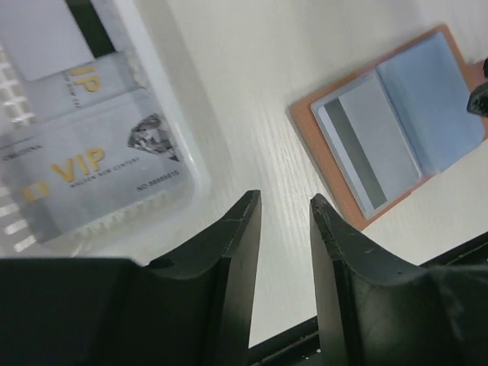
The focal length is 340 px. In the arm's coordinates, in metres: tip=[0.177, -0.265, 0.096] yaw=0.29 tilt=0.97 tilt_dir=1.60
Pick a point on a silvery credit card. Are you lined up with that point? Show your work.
Silvery credit card: pixel (72, 169)
Where the gripper would land if lowered straight down: (245, 194)
Error right in the image: about -0.098 m
Error up in the image: about 0.016 m
Image right, in the arm's axes = (cos(yaw), sin(yaw)) = (cos(0.29), sin(0.29)) = (0.958, 0.286)
Image up, in the arm's axes = (-sin(yaw), cos(yaw)) = (-0.286, 0.958)
Move = error right * image right + error up * image up = -0.098 * (0.958, 0.286) + 0.016 * (-0.286, 0.958) = (-0.098, -0.013) m
New position = tip + move = (0.177, -0.265) + (-0.098, -0.013) = (0.079, -0.278) m
Distance to move = sqrt((-0.098)^2 + (-0.013)^2) = 0.099 m
Lined up (within 0.02 m)? 0.099 >= 0.02, so no
